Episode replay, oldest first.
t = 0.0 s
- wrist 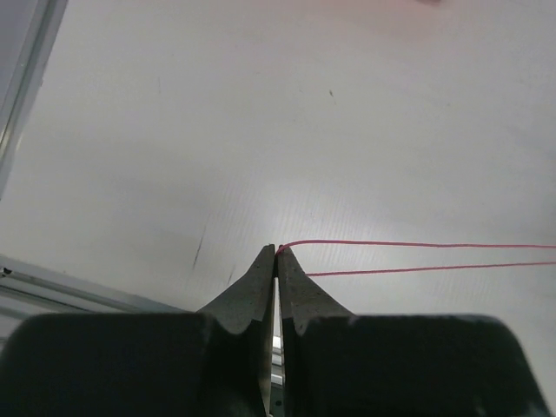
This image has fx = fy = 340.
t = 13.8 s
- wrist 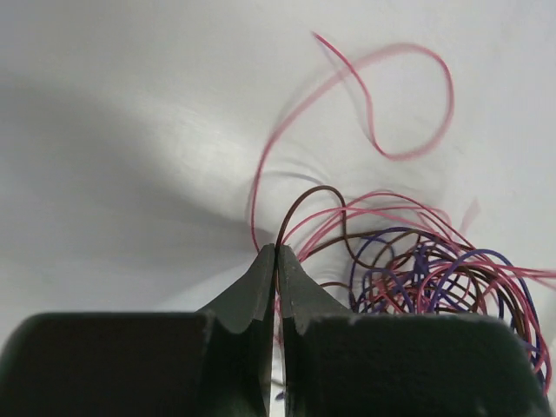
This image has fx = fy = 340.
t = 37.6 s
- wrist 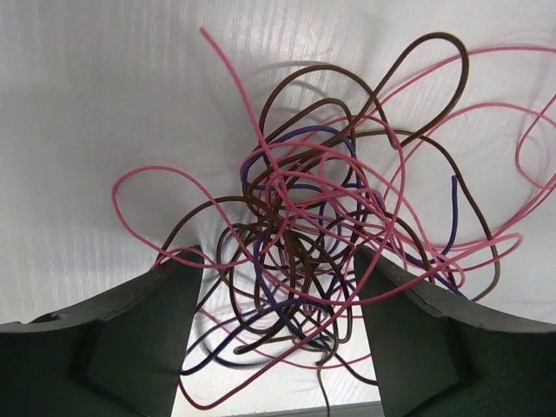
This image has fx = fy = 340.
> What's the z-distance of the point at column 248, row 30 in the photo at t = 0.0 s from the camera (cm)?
37.2 centimeters
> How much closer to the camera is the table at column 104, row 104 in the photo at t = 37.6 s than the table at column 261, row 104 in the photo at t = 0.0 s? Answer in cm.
25.6 centimeters
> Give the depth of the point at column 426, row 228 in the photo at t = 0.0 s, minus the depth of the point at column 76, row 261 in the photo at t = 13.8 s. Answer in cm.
25.6 centimeters
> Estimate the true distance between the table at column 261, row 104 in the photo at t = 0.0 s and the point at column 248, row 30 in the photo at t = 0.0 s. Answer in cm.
8.3 centimeters
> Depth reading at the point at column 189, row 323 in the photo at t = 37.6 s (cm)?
13.1 centimeters
